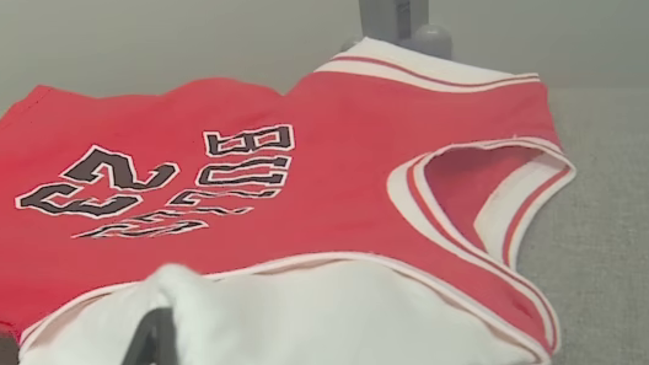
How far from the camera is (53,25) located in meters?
0.765

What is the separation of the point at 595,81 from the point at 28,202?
57.4 centimetres

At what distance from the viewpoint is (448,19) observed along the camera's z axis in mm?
683

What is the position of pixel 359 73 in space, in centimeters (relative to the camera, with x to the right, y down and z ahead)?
(2.0, -6.8, 41.3)

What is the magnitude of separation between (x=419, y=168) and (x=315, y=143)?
0.067m

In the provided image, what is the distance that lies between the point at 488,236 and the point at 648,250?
6.5 cm

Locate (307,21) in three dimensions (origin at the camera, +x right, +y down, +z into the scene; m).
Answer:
(-0.022, -0.174, 0.700)

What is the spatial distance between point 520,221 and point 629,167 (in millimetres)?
67

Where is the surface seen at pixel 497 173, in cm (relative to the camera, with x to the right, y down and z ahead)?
(8.7, -0.3, 34.5)

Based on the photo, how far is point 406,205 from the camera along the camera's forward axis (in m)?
0.309

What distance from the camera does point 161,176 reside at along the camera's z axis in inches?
14.36

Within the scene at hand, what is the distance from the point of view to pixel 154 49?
0.762 metres

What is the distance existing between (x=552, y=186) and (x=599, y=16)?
0.372 meters

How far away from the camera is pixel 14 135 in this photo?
436 millimetres

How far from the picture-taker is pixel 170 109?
1.406ft

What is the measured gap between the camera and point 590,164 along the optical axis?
1.146 feet

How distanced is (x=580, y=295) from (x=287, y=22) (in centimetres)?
50.0

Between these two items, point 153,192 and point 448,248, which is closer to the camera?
point 448,248

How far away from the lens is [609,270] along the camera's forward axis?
0.969 feet
